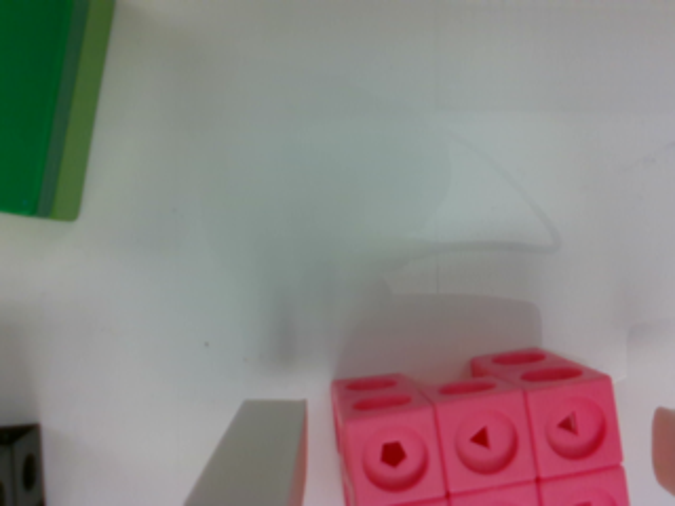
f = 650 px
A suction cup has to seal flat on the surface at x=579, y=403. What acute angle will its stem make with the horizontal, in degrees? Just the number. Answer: 84
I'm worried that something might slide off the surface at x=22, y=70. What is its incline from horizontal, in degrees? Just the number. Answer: 1
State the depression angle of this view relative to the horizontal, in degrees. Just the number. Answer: 85
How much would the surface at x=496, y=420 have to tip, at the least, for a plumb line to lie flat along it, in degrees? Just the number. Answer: 83
